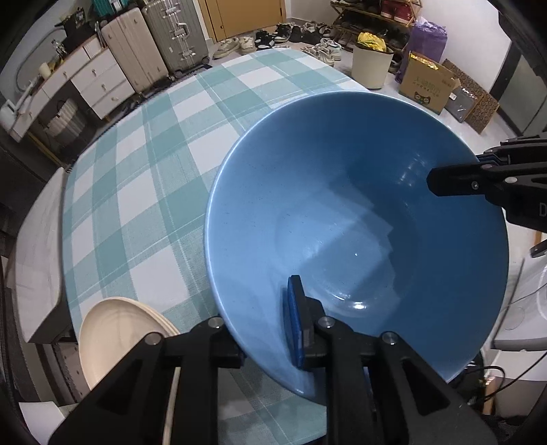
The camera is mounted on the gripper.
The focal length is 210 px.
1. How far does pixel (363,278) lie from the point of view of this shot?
Depth: 5.9 inches.
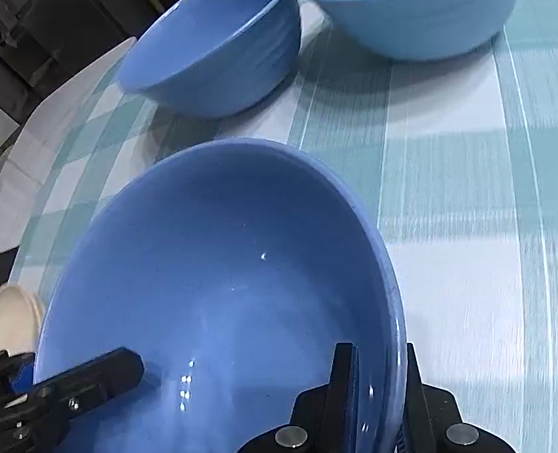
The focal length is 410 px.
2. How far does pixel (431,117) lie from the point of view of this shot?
Depth: 9.4 inches.
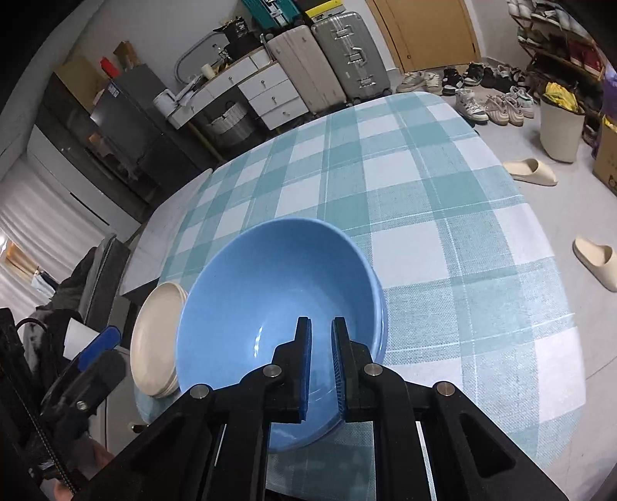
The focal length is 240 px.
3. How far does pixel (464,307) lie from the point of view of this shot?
Depth: 7.0 inches.
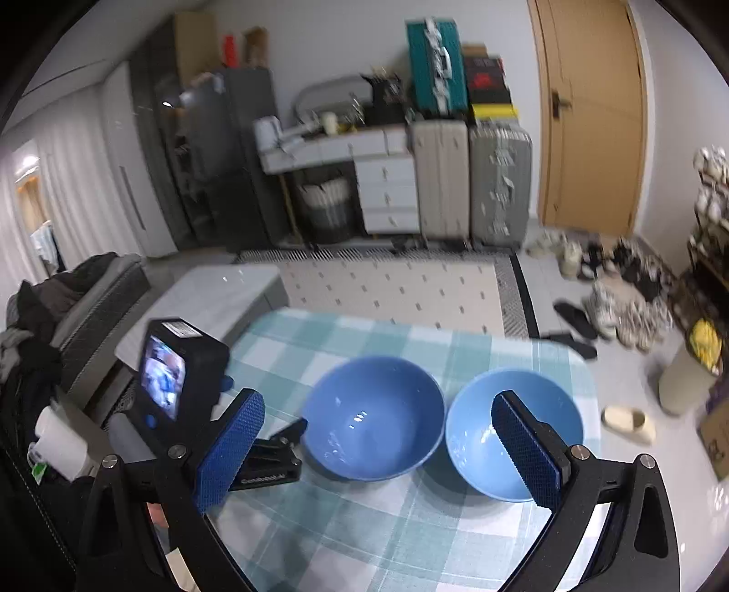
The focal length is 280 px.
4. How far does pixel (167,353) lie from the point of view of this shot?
Depth: 5.9 inches.
